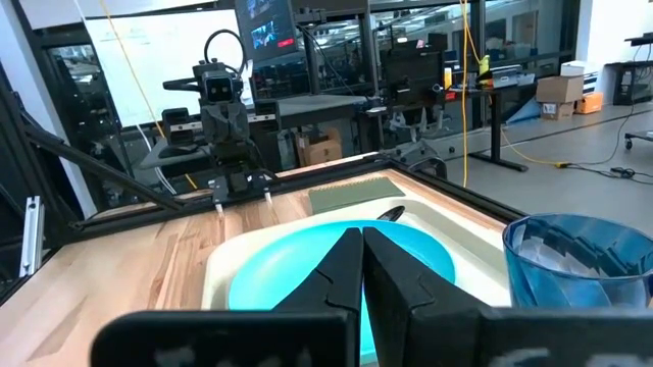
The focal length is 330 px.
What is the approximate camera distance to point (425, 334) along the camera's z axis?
0.05m

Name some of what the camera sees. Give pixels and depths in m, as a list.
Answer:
- plate [306, 259]: 0.451 m

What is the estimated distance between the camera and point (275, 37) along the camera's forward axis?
118.6 cm

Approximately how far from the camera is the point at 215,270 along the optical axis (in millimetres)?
451

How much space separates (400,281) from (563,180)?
3.26 meters

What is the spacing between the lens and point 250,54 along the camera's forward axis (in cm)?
141.8

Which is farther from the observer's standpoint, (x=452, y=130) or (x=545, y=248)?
(x=452, y=130)

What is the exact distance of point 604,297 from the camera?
0.19 metres

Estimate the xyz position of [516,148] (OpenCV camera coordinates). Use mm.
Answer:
(2064, -412, 3712)

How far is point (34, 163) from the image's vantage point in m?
0.59

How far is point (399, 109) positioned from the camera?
250.2 cm

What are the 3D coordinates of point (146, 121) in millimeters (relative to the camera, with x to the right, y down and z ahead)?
(-1651, -558, 2907)

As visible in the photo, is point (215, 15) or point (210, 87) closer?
point (210, 87)

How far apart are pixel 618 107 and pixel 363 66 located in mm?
3941

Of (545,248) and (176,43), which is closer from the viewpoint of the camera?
(545,248)

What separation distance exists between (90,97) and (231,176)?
126.20 inches

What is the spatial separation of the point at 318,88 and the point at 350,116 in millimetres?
564

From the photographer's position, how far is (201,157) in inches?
40.07
